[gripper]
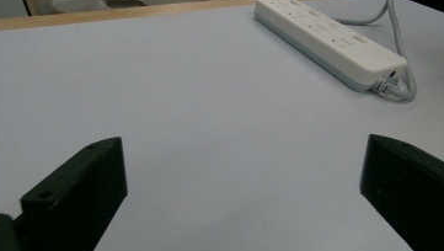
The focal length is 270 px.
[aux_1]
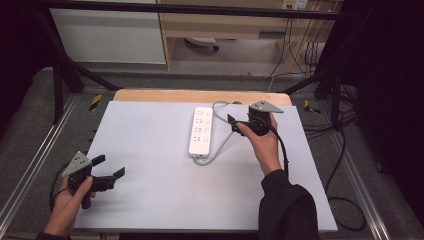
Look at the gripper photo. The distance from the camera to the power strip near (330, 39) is 32.0 cm.
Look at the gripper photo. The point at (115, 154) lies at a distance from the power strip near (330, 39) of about 30.6 cm.
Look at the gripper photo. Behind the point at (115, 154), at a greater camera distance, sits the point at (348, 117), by 17.4 cm.
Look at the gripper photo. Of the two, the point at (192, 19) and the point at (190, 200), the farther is the point at (192, 19).
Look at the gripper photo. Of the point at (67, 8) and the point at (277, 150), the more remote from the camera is the point at (67, 8).
